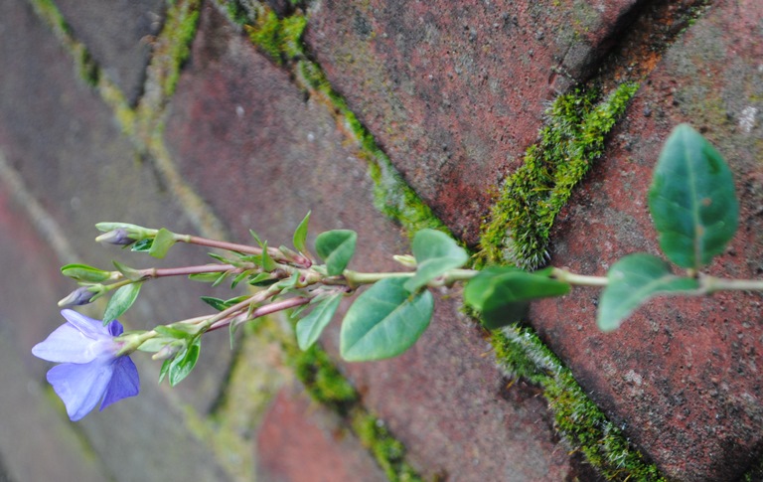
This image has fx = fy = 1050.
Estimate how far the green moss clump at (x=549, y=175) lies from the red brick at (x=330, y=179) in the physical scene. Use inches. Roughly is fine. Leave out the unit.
4
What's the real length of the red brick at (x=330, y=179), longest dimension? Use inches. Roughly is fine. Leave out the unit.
8
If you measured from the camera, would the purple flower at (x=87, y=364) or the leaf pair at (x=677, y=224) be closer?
leaf pair
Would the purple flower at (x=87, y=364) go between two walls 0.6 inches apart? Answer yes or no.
no
